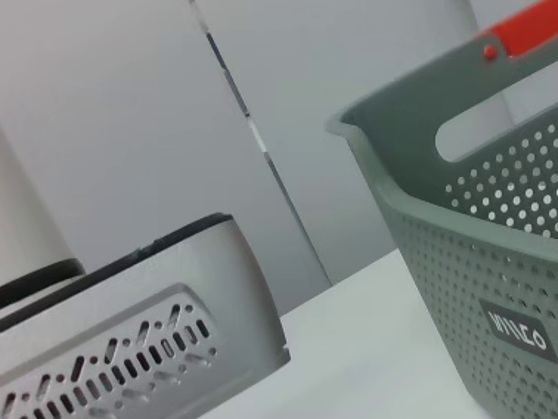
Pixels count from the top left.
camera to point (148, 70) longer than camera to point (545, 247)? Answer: Yes
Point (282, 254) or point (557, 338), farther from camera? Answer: Point (282, 254)
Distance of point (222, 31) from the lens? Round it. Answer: 83 centimetres
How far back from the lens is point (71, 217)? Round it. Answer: 85 centimetres
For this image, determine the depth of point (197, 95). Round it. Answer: 85 centimetres
